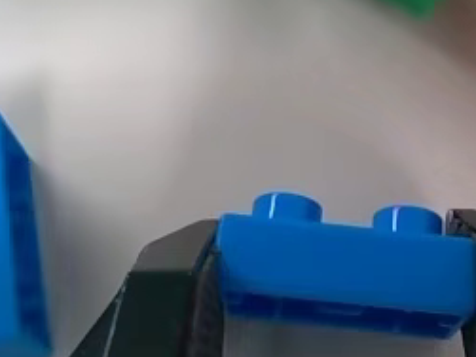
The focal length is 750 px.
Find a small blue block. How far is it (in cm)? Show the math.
Position in the image: (391, 276)
Edge pixels: (219, 249), (475, 278)
Apparent size = √((475 − 219)² + (278 − 249)²) = 258 px
Real size ≈ 3.0 cm
Depth = focal length × real size / apparent size = 750 × 3.0 / 258 = 8.7 cm
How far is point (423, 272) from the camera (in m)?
0.088
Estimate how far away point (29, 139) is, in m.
0.117
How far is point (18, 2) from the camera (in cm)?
12.6
